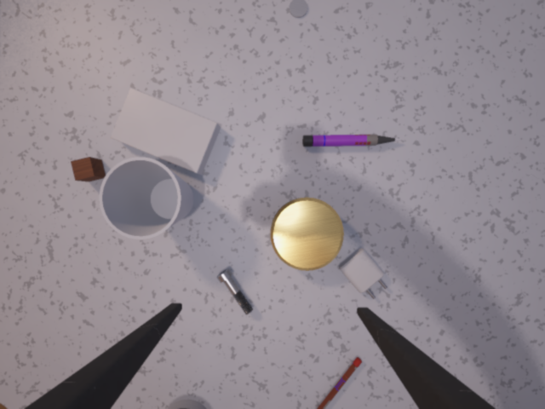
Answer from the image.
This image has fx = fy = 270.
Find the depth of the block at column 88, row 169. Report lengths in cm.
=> 32.8
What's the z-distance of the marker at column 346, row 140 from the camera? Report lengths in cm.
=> 33.2
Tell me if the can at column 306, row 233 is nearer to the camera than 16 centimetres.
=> No.
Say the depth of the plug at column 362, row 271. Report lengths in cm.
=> 33.1
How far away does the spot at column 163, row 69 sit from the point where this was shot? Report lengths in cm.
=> 34.9
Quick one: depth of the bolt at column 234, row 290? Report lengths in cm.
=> 33.5
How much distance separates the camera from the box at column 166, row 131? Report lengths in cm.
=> 32.8
